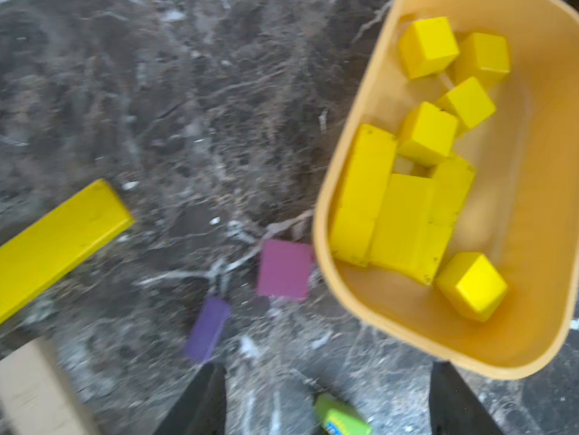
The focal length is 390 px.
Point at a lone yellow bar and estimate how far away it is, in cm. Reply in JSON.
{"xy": [37, 257], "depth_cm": 21.1}
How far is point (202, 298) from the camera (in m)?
0.240
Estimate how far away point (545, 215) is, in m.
0.271
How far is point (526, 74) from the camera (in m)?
0.327
